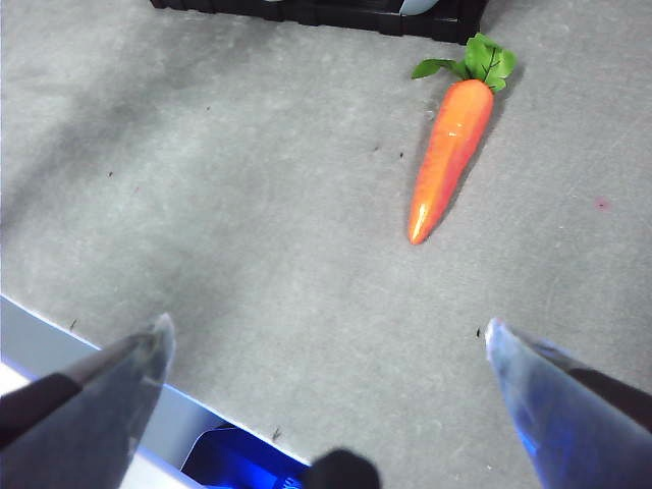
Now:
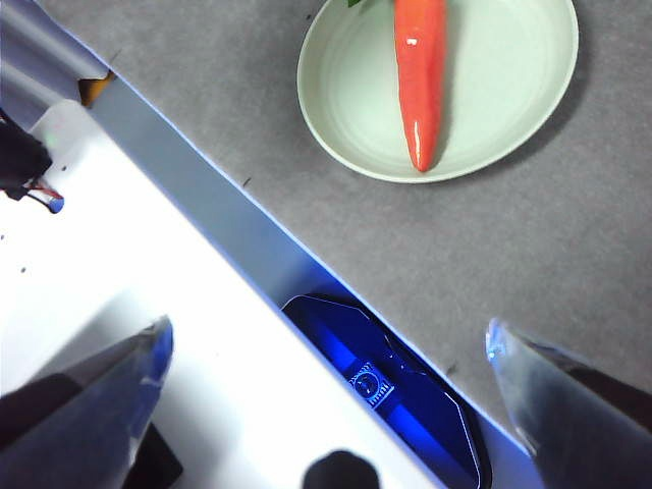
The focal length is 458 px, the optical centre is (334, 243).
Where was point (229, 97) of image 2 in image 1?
[50, 255]
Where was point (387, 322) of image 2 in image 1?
[217, 410]
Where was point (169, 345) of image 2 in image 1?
on the gripper
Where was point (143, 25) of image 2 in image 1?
out of view
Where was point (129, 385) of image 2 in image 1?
on the gripper
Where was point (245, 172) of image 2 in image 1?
[71, 316]
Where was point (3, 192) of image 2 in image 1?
out of view
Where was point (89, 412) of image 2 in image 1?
on the gripper
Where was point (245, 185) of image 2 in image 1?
[72, 328]
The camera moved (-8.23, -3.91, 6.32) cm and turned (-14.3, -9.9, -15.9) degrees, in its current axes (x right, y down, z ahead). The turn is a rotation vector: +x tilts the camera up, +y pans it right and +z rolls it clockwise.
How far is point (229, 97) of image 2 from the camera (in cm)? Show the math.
Match in image 1: (50, 255)
Lens distortion: small
Corrected for the turn = (50, 255) rotated by (14.3, 9.9, 15.9) degrees = (162, 79)
Disparity in x = 162 - 229 = -67 px
Pixels from centre = 162 - 334 = -172 px
Depth = (focal length * move right - pixels from centre * move ahead) / disparity = (458 * (-8.23) - (-172) * 6.32) / (-67) = (-3769.34 - (-1087.04)) / (-67) = -2682.3 / (-67) = 40.0 cm
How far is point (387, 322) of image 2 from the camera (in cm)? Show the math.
Match in image 1: (217, 410)
Lens distortion: small
Corrected for the turn = (217, 410) rotated by (14.3, 9.9, 15.9) degrees = (279, 263)
Disparity in x = 279 - 387 = -108 px
Pixels from centre = 279 - 334 = -55 px
Depth = (focal length * move right - pixels from centre * move ahead) / disparity = (458 * (-8.23) - (-55) * 6.32) / (-108) = (-3769.34 - (-347.6)) / (-108) = -3421.74 / (-108) = 31.7 cm
